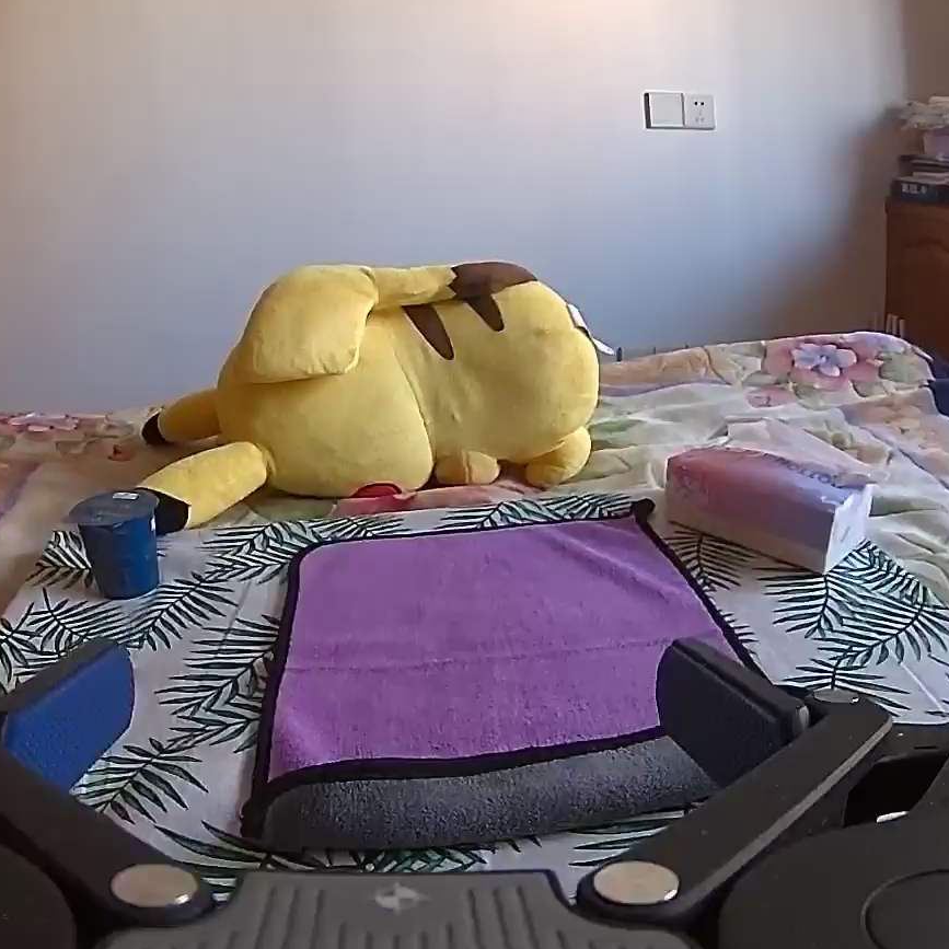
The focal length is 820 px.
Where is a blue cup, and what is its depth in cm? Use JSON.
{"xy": [116, 539], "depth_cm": 56.7}
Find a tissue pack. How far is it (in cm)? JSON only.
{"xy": [764, 502], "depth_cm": 57.3}
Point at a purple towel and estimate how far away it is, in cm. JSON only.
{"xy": [490, 639], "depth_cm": 50.2}
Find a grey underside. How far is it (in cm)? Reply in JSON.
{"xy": [482, 799], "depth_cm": 34.8}
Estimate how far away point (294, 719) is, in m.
0.430
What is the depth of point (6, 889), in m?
0.057
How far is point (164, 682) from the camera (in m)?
0.481
